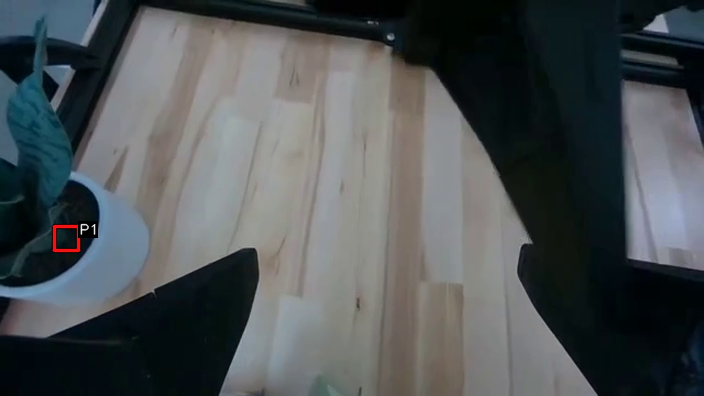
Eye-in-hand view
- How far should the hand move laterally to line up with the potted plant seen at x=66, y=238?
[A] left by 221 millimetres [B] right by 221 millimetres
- A
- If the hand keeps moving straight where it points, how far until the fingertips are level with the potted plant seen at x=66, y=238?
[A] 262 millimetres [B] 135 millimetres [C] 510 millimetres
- B
